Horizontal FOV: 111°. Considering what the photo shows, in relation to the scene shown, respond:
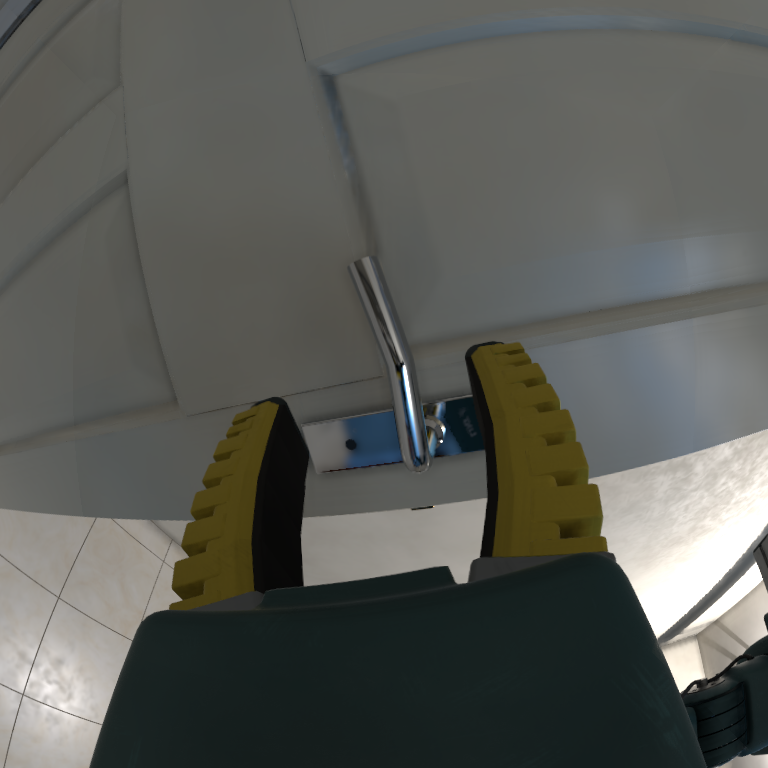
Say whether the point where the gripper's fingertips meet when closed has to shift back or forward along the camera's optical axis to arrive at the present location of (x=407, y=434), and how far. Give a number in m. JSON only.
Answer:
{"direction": "forward", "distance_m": 0.065}

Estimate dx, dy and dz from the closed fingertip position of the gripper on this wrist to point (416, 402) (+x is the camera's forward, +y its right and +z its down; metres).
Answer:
(0.062, 0.017, 0.000)

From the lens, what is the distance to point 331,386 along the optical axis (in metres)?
0.28

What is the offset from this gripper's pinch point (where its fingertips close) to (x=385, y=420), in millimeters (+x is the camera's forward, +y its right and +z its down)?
(130, 2, 15)

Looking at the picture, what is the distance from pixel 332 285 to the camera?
10.17 inches

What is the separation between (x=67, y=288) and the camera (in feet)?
1.03

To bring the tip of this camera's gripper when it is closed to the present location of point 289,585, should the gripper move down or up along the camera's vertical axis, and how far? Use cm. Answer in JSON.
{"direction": "down", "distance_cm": 3.8}

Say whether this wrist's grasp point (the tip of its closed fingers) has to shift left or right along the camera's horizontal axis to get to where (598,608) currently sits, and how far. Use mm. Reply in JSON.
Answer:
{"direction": "right", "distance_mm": 25}

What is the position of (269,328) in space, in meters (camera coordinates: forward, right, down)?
(0.275, -0.082, -0.040)

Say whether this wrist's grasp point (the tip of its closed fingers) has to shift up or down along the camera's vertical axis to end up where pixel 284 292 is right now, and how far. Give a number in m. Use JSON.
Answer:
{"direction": "up", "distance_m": 0.074}

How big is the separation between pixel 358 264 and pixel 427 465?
0.11m

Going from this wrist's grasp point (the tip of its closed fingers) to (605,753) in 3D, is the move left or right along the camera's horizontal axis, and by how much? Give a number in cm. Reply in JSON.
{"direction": "right", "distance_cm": 2.2}

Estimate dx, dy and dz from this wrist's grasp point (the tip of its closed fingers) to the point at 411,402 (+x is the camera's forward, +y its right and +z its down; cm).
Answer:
(6.1, 1.5, -0.1)

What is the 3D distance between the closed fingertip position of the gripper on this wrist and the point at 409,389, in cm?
6.1

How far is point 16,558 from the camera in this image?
1.942 feet

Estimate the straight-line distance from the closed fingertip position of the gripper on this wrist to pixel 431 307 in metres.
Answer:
0.14

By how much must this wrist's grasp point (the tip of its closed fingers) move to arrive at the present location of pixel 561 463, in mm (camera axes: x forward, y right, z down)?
(-68, 36, 6)

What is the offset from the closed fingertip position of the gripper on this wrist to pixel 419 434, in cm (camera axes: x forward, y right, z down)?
(6.6, 1.9, 1.6)
